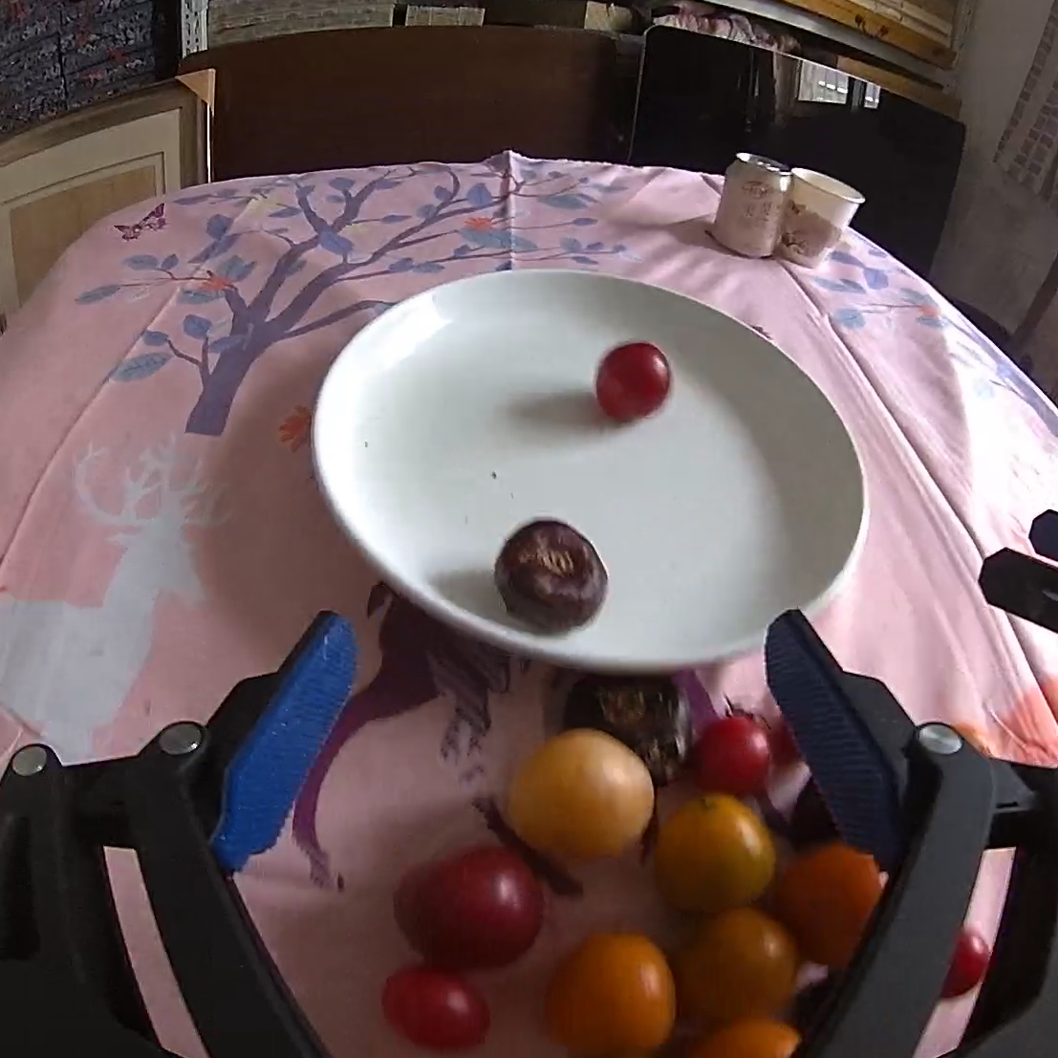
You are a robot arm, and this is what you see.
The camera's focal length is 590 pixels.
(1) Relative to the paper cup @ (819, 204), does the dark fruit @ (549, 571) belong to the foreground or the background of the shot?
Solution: the foreground
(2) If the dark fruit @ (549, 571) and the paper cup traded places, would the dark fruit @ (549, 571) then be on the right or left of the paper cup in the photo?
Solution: right
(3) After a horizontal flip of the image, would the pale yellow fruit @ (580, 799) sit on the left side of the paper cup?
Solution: no
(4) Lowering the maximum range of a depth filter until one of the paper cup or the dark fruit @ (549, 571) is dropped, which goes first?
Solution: the paper cup
